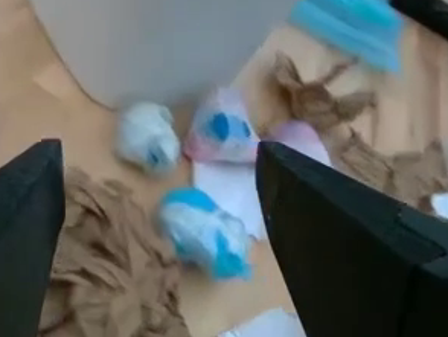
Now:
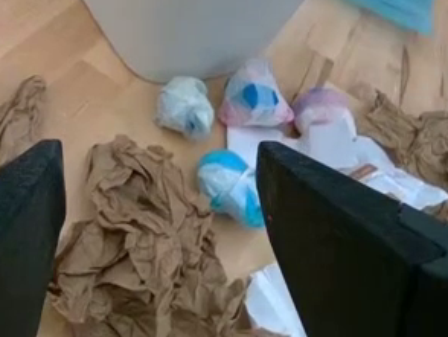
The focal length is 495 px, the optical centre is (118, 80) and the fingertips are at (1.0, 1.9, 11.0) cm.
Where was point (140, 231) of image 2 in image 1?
[91, 283]
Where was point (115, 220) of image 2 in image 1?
[61, 269]
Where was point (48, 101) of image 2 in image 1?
out of view
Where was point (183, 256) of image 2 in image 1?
[143, 316]
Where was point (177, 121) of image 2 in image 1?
[138, 152]
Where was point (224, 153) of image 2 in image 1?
[191, 191]
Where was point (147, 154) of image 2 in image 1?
[102, 189]
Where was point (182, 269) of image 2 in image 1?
[141, 332]
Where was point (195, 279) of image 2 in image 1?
out of view
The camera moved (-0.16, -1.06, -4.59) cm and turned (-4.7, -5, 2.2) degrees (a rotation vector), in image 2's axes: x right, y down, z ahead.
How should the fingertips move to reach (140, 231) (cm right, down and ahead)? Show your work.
In image 1: (91, 283)
Lens distortion: small
Corrected for the turn = (91, 283) rotated by (4.7, 5, -2.2) degrees = (141, 237)
Shift in y = 237 − 231 = 6 px, too small to triangulate
Depth ≈ 27.1 cm
Right of the camera = (x − centre x) × depth / focal length = (140 − 118) × 27.1 / 495 = 1.2 cm
Down from the camera = (y − centre y) × depth / focal length = (231 − 80) × 27.1 / 495 = 8.3 cm
Offset = (right, down, depth) − fingertips = (1.2, 8.3, 27.1) − (1.0, 1.9, 11.0) = (0.2, 6.4, 16.1) cm
Between the fingers? no
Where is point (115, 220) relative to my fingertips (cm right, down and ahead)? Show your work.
In image 1: (61, 269)
Lens distortion: small
Corrected for the turn = (61, 269) rotated by (4.7, 5, -2.2) degrees = (112, 224)
Shift in y = 224 − 220 = 4 px, too small to triangulate
Depth ≈ 28.5 cm
Right of the camera = (x − centre x) × depth / focal length = (115 − 118) × 28.5 / 495 = -0.2 cm
Down from the camera = (y − centre y) × depth / focal length = (220 − 80) × 28.5 / 495 = 8.1 cm
Offset = (right, down, depth) − fingertips = (-0.2, 8.1, 28.5) − (1.0, 1.9, 11.0) = (-1.2, 6.2, 17.5) cm
Between the fingers? no
